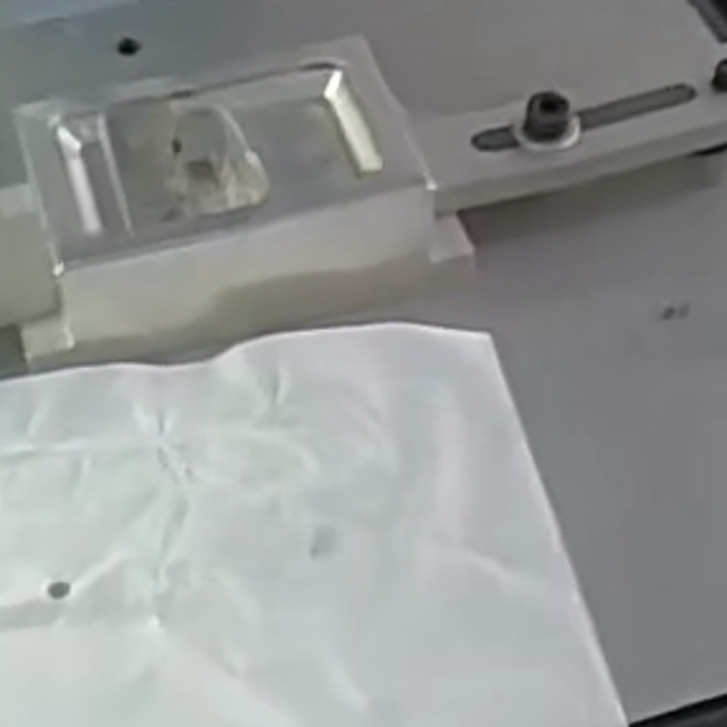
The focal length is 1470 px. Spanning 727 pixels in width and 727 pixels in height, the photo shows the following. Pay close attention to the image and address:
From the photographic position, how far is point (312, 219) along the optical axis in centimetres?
38.8

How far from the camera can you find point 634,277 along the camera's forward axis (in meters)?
0.41

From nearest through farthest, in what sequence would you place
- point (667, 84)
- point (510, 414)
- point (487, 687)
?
1. point (487, 687)
2. point (510, 414)
3. point (667, 84)

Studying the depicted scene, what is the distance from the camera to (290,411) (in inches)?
15.07

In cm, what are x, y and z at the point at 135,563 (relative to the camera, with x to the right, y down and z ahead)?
(-5.6, 4.9, 35.6)

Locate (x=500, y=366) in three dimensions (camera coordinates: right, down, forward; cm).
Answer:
(3.7, 0.1, 39.6)

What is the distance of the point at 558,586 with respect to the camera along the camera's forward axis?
35.2 centimetres

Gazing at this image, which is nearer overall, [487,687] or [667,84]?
[487,687]

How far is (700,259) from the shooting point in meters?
0.42

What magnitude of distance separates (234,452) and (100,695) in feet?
0.24

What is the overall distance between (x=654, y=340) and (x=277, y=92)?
0.12 m

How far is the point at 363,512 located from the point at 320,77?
0.13 m

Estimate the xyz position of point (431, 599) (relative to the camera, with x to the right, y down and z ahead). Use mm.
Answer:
(16, 56, 345)

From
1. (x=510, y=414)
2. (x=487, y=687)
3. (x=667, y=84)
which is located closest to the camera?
(x=487, y=687)

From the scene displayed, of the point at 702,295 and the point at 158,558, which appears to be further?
the point at 702,295

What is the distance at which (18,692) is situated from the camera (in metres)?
0.33

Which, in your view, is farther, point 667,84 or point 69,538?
point 667,84

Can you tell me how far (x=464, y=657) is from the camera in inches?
13.23

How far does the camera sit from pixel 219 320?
39.5 cm

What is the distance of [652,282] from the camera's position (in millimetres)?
413

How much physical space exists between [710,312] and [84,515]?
0.579 feet

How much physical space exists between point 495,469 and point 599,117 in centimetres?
11.6
